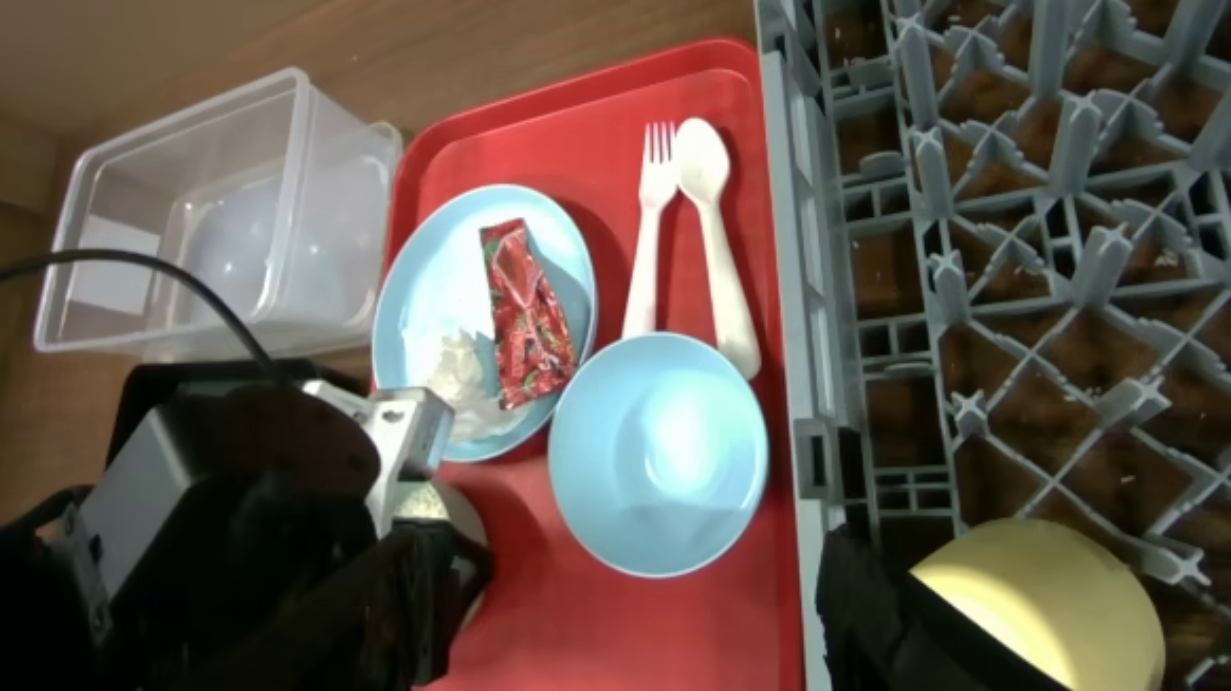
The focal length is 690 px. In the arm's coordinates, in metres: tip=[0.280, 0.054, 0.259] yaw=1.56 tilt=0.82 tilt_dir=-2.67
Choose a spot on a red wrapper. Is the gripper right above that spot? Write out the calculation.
Red wrapper: pixel (534, 349)
Spot straight below the gripper: (878, 520)
Offset right in the picture ≈ -0.191 m
Offset up in the picture ≈ 0.098 m
Picture right, in the arm's axes = (cos(yaw), sin(yaw)) = (cos(1.56), sin(1.56)) = (0.011, 1.000)
Picture up, in the arm's axes = (-sin(yaw), cos(yaw)) = (-1.000, 0.011)
Move = offset right · picture right + offset up · picture up = -0.191 · (0.011, 1.000) + 0.098 · (-1.000, 0.011) = (-0.100, -0.190) m
Target = tip + move = (0.280, 0.054) + (-0.100, -0.190) = (0.180, -0.136) m
Distance to move = √((-0.100)² + (-0.190)²) = 0.215 m
Lined up (within 0.02 m)? 0.215 ≥ 0.02, so no
